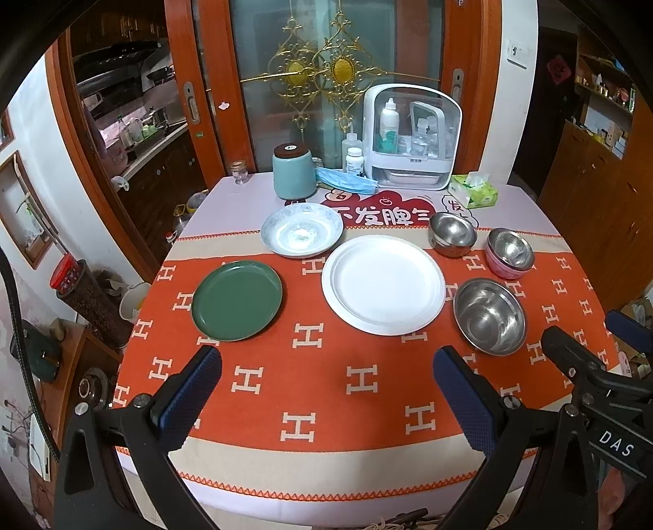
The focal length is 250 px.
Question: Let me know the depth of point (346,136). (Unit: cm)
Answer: Around 66.0 centimeters

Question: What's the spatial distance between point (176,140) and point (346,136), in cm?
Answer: Around 146.3 centimeters

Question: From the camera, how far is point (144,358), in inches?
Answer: Around 14.3 inches

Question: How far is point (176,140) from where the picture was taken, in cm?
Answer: Around 138.5 centimeters

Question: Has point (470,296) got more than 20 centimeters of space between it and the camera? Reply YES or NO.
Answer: YES

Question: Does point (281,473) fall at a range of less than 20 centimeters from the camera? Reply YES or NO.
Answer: NO

